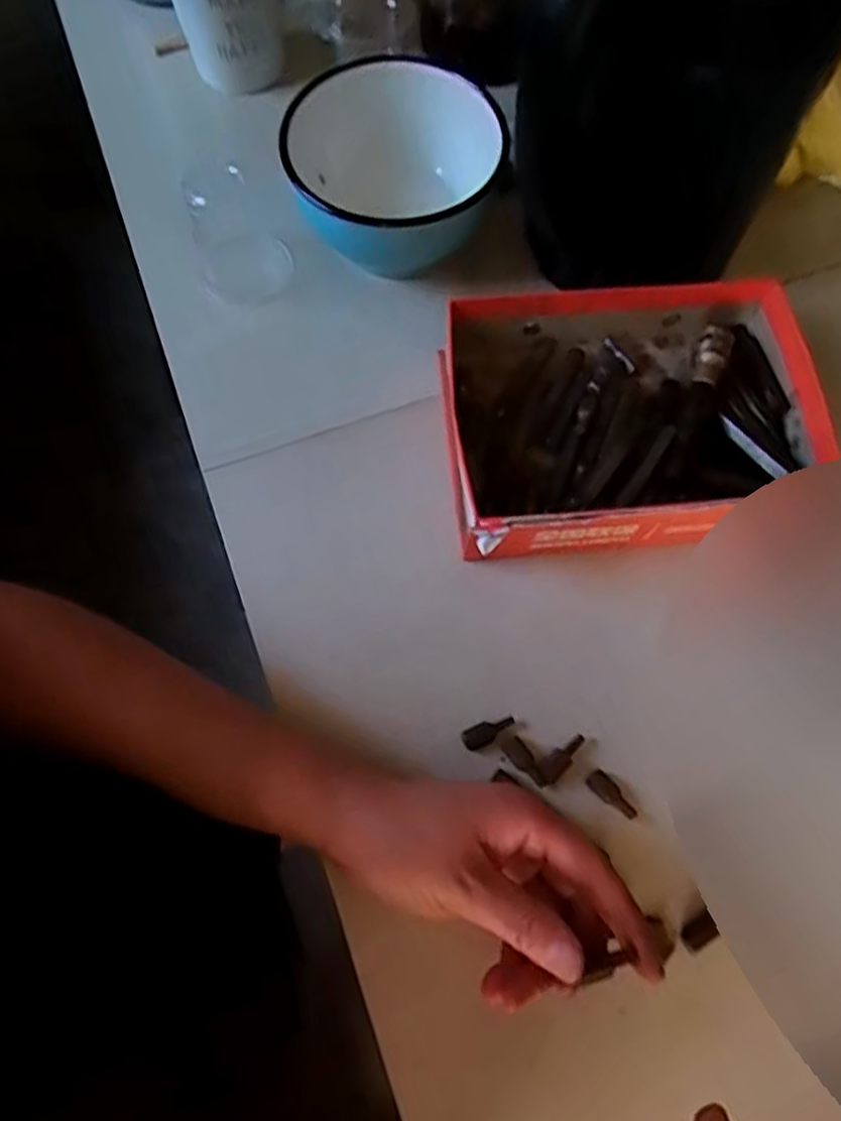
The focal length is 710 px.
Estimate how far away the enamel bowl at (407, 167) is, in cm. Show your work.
Edge pixels: (278, 153), (509, 153)
True size ~ 14.9 cm
Size in pixels = 509 - 278 = 231 px
Distance from the camera = focal length * true size / size in pixels = 710 * 14.9 / 231 = 45.8 cm
